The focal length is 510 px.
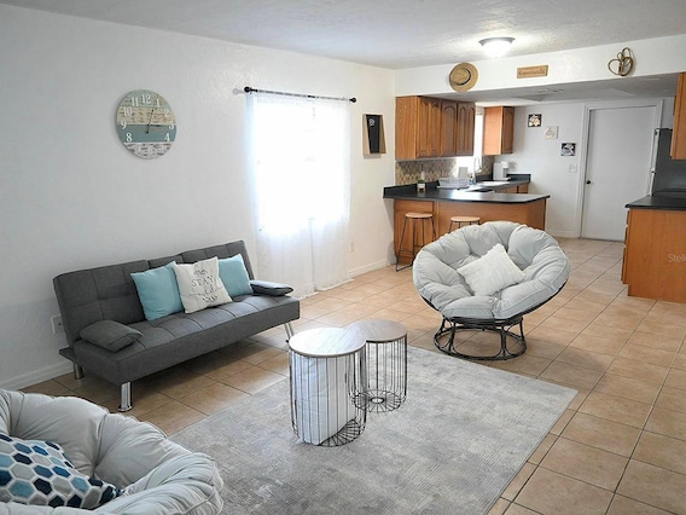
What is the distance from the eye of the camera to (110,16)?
3.50 m

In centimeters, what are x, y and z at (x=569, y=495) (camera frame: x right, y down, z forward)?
(103, 108, 238)

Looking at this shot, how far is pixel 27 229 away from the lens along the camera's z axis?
339cm

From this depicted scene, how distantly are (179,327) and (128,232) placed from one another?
0.99 metres

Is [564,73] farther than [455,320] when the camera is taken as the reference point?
Yes

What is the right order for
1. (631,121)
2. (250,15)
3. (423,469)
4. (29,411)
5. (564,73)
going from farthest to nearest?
1. (631,121)
2. (564,73)
3. (250,15)
4. (423,469)
5. (29,411)

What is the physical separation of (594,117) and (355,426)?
7.20m

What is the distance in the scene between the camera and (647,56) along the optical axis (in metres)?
4.88

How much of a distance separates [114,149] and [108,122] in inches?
7.6

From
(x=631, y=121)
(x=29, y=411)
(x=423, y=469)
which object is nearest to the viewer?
(x=29, y=411)

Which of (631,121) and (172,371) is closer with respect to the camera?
(172,371)

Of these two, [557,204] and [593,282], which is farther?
[557,204]

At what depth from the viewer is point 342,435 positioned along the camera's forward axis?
285cm

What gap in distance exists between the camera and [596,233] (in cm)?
845

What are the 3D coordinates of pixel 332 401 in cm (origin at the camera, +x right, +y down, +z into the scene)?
(-6, 77, 276)

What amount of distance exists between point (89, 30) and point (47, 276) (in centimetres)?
175

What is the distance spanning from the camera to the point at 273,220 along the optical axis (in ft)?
16.6

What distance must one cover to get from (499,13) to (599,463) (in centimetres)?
296

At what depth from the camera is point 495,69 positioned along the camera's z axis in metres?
5.75

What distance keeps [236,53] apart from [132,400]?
3063 mm

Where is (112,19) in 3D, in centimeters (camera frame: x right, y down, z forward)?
(-164, -169, 361)

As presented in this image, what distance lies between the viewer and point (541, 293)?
3.70 metres

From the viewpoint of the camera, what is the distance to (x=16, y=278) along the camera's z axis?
3.38 meters
